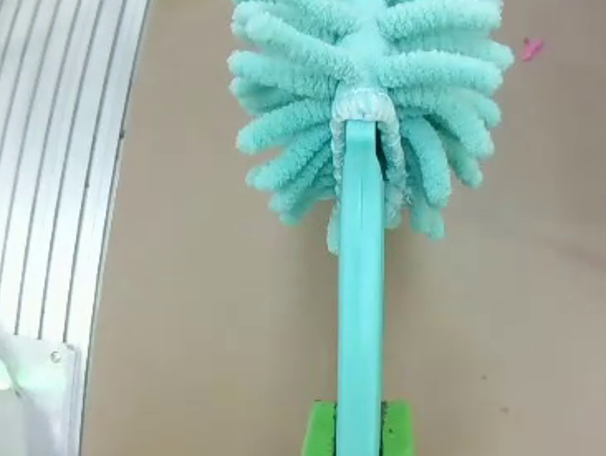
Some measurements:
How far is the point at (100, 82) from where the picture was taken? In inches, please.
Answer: Depth: 24.0 inches.
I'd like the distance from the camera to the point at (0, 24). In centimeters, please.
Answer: Around 64.3 centimeters.
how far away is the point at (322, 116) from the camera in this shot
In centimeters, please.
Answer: Looks like 12.9 centimeters.
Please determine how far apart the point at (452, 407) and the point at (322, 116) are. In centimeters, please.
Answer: They're about 30.1 centimeters apart.
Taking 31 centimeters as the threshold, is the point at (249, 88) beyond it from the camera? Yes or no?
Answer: no
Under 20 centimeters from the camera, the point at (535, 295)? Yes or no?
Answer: no
